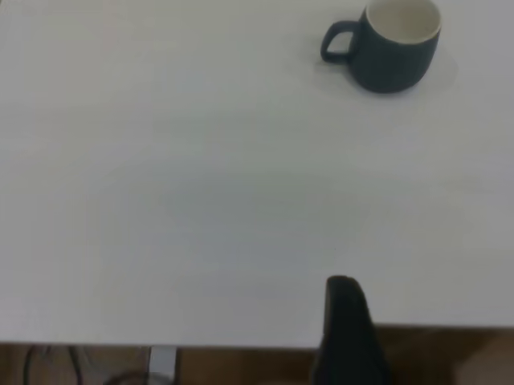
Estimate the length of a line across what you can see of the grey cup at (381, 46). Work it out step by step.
Real size ~ 12.2 cm
Edge pixels: (321, 46), (436, 46)
Apparent size = 436 - 321 = 115 px
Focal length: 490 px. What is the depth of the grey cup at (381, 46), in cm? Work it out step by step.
Distance from the camera = focal length * real size / apparent size = 490 * 12.2 / 115 = 52.0 cm
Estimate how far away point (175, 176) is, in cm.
52.1
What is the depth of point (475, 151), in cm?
54.2
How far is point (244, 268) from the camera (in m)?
0.481
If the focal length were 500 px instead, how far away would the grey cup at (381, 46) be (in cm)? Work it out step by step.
Distance from the camera = focal length * real size / apparent size = 500 * 12.2 / 115 = 53.0 cm
